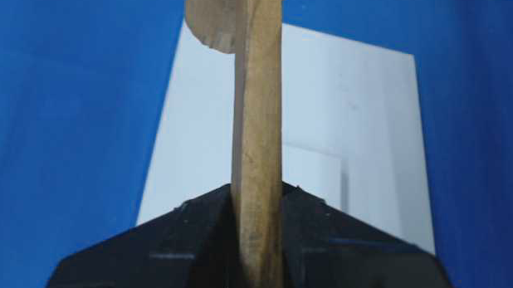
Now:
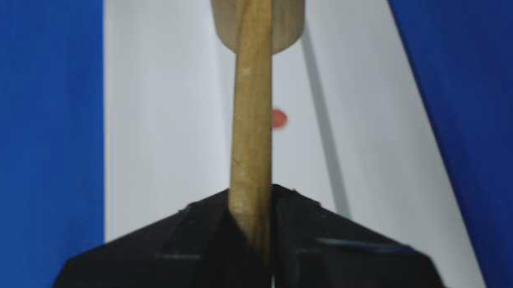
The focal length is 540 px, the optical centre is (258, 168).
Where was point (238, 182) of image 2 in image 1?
moved
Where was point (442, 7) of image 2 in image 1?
[469, 187]
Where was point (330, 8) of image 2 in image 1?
[365, 162]
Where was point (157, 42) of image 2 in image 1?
[193, 156]
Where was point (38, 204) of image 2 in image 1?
out of view
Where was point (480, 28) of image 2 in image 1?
[500, 219]
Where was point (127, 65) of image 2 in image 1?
[159, 173]
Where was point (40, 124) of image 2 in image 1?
[59, 215]
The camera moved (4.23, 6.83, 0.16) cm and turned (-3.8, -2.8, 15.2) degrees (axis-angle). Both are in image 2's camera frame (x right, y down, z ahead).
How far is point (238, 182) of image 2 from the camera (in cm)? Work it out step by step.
Match in image 1: it moved, so can't triangulate
Depth ≈ 13.2 cm
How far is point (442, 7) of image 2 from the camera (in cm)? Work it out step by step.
Match in image 1: (469, 187)
Lens distortion: small
Corrected for the turn = (469, 187) rotated by (3.8, 2.8, -15.2) degrees = (493, 91)
Disparity in y = 91 − 7 = 84 px
Pixels from centre = 91 − 168 = -77 px
Depth = (focal length × move down − pixels from centre × move ahead) ÷ disparity = (540 × 6.83 − (-77) × 0.16) ÷ 84 = (3688.2 − (-12.32)) ÷ 84 = 3700.52 ÷ 84 = 44.1 cm
